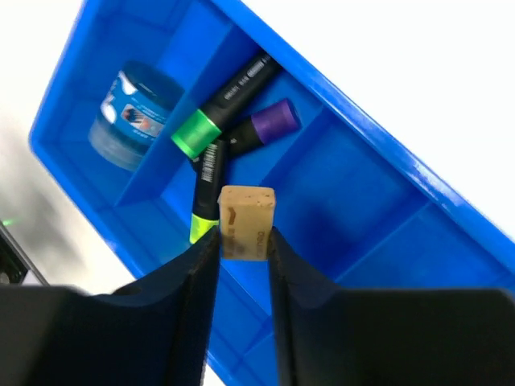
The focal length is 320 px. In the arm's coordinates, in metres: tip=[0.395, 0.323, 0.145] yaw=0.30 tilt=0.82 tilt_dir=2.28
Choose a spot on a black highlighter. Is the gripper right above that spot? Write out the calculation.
Black highlighter: at (211, 165)
Spot straight below the gripper: (244, 232)
Offset right in the picture ≈ -0.077 m
Offset up in the picture ≈ 0.026 m
Picture right, in the arm's axes = (cos(yaw), sin(yaw)) = (cos(0.30), sin(0.30)) = (0.955, 0.296)
Picture up, in the arm's axes = (-sin(yaw), cos(yaw)) = (-0.296, 0.955)
Move = offset right × picture right + offset up × picture up = -0.077 × (0.955, 0.296) + 0.026 × (-0.296, 0.955) = (-0.081, 0.002) m
Target = tip + move = (0.395, 0.323) + (-0.081, 0.002) = (0.314, 0.325) m
Length of the move = √((-0.081)² + 0.002²) = 0.081 m
Lined up (within 0.02 m)? 0.081 ≥ 0.02, so no
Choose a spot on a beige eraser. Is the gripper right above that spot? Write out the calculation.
Beige eraser: at (247, 221)
Spot straight below the gripper: (244, 232)
Offset right in the picture ≈ 0.007 m
Offset up in the picture ≈ 0.008 m
Picture right, in the arm's axes = (cos(yaw), sin(yaw)) = (cos(0.30), sin(0.30)) = (0.955, 0.296)
Picture up, in the arm's axes = (-sin(yaw), cos(yaw)) = (-0.296, 0.955)
Move = offset right × picture right + offset up × picture up = 0.007 × (0.955, 0.296) + 0.008 × (-0.296, 0.955) = (0.004, 0.010) m
Target = tip + move = (0.395, 0.323) + (0.004, 0.010) = (0.399, 0.333) m
Length of the move = √(0.004² + 0.010²) = 0.011 m
Lined up (within 0.02 m)? 0.011 < 0.02, so yes
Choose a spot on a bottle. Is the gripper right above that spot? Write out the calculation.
Bottle: at (133, 112)
Spot straight below the gripper: (244, 232)
Offset right in the picture ≈ -0.121 m
Offset up in the picture ≈ 0.066 m
Picture right, in the arm's axes = (cos(yaw), sin(yaw)) = (cos(0.30), sin(0.30)) = (0.955, 0.296)
Picture up, in the arm's axes = (-sin(yaw), cos(yaw)) = (-0.296, 0.955)
Move = offset right × picture right + offset up × picture up = -0.121 × (0.955, 0.296) + 0.066 × (-0.296, 0.955) = (-0.135, 0.027) m
Target = tip + move = (0.395, 0.323) + (-0.135, 0.027) = (0.260, 0.350) m
Length of the move = √((-0.135)² + 0.027²) = 0.138 m
Lined up (within 0.02 m)? 0.138 ≥ 0.02, so no
